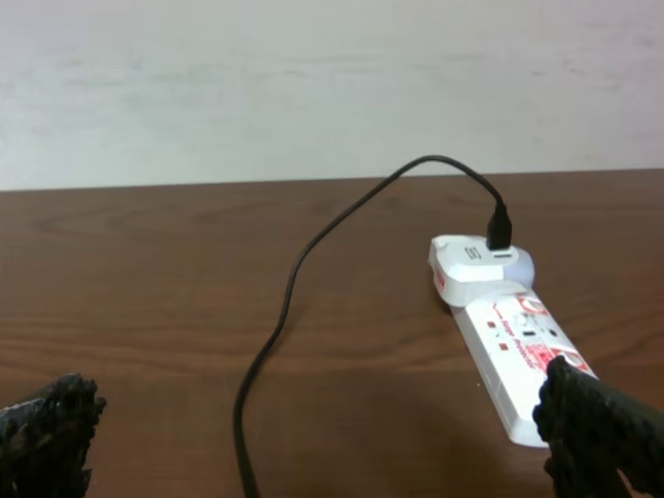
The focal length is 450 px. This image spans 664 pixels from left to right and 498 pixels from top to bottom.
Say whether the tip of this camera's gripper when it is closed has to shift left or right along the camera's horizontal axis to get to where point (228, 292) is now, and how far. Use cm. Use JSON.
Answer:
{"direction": "left", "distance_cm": 8.7}

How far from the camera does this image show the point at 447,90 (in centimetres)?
56.8

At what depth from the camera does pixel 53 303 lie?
386 millimetres

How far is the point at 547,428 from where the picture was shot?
0.10 meters

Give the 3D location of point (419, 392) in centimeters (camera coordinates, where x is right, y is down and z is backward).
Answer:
(5.8, 9.6, -30.5)

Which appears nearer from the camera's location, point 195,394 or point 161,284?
point 195,394

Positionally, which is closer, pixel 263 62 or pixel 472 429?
pixel 472 429

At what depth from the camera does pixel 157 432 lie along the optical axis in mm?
275

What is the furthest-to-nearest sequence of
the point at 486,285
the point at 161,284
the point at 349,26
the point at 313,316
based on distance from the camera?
the point at 349,26 > the point at 161,284 > the point at 313,316 > the point at 486,285

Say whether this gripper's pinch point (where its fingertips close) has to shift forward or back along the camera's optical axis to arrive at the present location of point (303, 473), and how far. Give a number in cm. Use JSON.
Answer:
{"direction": "forward", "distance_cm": 16.0}

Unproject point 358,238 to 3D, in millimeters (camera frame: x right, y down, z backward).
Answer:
(28, -11, -480)

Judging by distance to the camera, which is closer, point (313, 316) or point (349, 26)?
point (313, 316)

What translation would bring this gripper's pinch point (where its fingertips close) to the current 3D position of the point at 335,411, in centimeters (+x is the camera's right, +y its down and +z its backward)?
(0.8, 7.1, -19.6)

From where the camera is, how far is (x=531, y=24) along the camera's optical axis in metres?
0.54

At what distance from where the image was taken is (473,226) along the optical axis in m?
0.50

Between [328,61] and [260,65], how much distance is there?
0.269 ft

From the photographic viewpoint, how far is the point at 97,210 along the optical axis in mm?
542

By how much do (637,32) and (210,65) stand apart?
507 mm

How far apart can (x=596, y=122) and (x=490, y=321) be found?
41.8 centimetres

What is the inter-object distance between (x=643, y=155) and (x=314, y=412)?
1.961 ft

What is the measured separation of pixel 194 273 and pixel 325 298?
132 mm

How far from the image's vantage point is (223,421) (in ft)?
0.93

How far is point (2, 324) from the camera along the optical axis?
14.26 inches

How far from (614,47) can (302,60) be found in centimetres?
37.5

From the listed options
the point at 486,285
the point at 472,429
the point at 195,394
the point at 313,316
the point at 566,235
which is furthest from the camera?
the point at 566,235

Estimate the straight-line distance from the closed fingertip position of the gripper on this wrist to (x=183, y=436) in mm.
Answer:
215

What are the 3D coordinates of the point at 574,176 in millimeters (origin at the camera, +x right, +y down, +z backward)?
(323, -97, -616)
